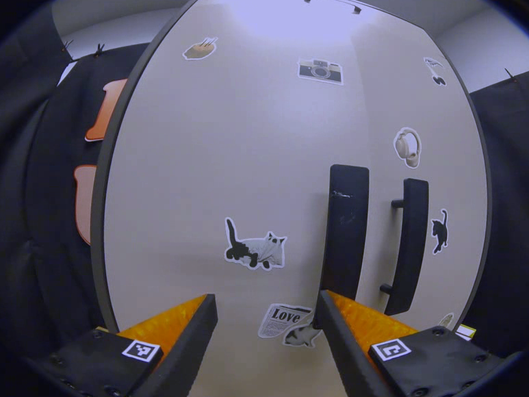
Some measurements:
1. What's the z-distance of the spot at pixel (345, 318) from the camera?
The depth is 10 centimetres.
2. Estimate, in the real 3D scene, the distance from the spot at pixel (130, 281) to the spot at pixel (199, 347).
13 centimetres or so.
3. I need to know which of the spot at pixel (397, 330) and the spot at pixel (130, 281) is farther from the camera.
The spot at pixel (130, 281).
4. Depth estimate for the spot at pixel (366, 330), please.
It's about 8 centimetres away.
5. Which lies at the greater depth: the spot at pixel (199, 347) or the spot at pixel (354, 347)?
The spot at pixel (199, 347) is farther.
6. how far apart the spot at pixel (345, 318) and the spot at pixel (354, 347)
Roughly 3 centimetres in a straight line.
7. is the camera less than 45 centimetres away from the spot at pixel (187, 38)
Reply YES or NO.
YES
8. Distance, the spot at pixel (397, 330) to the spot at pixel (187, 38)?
My estimate is 38 centimetres.
